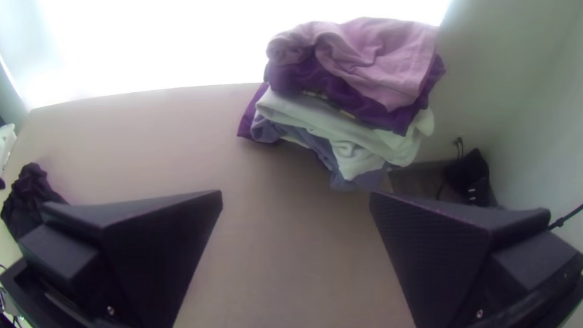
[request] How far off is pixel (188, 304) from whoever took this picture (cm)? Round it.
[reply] It's 32 centimeters away.
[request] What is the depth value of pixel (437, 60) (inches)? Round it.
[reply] Depth: 12 inches.
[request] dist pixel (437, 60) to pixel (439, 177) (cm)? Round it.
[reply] It comes to 132 centimeters.
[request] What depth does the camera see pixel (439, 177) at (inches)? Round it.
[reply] Roughly 54 inches.
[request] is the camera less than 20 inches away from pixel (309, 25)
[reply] yes
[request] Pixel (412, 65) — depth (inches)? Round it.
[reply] It's about 10 inches away.
